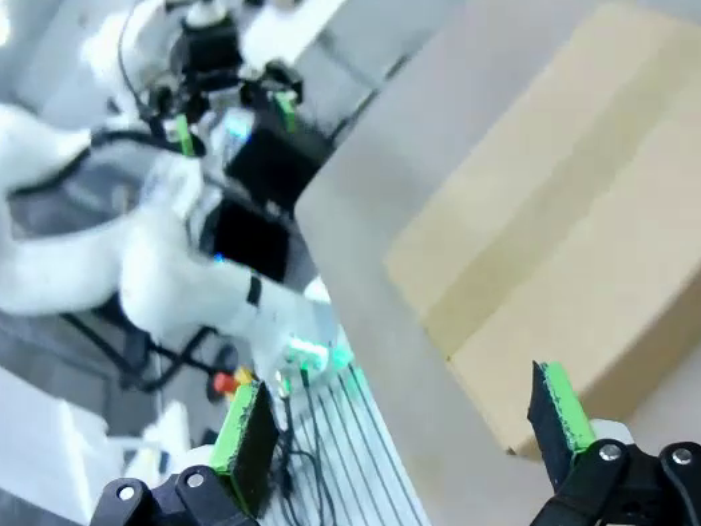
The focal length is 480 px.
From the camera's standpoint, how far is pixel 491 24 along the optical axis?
688mm

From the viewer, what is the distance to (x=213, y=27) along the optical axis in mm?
434

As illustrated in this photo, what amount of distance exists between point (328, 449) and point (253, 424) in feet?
2.317

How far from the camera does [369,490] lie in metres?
0.683

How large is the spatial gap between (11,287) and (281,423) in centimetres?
53.7

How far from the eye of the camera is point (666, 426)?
0.301 m

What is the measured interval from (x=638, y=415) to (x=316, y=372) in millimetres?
605

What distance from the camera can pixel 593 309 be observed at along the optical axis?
0.288 meters

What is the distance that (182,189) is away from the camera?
1766 mm

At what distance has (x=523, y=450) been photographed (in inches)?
11.45

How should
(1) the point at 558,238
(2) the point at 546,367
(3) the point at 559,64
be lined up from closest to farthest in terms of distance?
(2) the point at 546,367
(1) the point at 558,238
(3) the point at 559,64

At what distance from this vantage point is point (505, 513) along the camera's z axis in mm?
374

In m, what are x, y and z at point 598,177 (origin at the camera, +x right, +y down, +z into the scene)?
(0.180, -0.064, 0.321)

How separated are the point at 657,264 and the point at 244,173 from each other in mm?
1602

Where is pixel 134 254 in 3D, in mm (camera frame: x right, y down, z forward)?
(-316, -13, 666)

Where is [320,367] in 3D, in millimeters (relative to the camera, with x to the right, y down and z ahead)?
(-54, 184, 847)

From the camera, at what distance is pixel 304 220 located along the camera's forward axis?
2.775 ft

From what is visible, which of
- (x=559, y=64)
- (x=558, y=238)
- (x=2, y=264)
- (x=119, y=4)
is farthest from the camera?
(x=119, y=4)

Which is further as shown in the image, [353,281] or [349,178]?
[349,178]

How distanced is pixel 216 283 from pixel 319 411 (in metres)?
0.293

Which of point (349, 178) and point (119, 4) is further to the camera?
point (119, 4)

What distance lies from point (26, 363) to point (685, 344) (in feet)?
11.613

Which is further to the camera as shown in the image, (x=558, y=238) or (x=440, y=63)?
(x=440, y=63)
